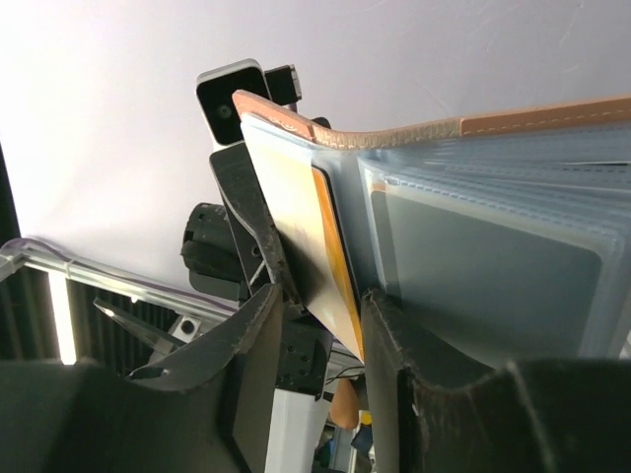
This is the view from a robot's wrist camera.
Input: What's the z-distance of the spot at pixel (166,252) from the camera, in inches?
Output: 30 in
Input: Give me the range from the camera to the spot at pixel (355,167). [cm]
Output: 11 cm
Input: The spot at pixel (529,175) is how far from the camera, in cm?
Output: 9 cm
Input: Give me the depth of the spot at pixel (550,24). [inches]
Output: 18 in
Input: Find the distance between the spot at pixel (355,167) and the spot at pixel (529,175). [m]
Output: 0.04 m
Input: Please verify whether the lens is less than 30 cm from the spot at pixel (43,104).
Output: No
